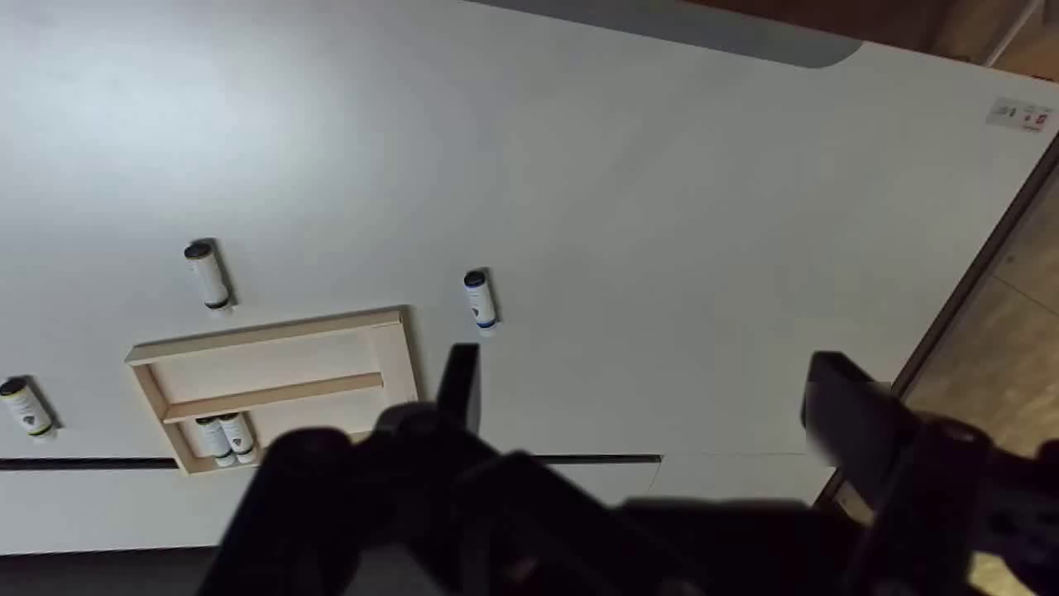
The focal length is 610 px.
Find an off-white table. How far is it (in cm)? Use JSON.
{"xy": [662, 208], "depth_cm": 68.6}
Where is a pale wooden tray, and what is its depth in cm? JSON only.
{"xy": [265, 334], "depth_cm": 66.3}
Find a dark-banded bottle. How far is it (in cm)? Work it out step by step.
Position in the image: (208, 276)
Opposite edges: (194, 242), (224, 315)
Size in pixels = sqrt((224 - 194)**2 + (315 - 242)**2) = 79 px
Actual size ~ 8.1 cm
Depth = focal length * actual size / size in pixels = 610 * 8.1 / 79 = 62.5 cm
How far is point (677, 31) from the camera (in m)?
0.58
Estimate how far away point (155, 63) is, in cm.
50.2
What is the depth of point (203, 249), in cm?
59.4
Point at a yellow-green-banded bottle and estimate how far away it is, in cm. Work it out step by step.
Position in the image: (26, 408)
Opposite edges: (6, 380), (50, 439)
Size in pixels = sqrt((50 - 6)**2 + (439 - 380)**2) = 74 px
Actual size ~ 8.1 cm
Depth = focal length * actual size / size in pixels = 610 * 8.1 / 74 = 66.8 cm
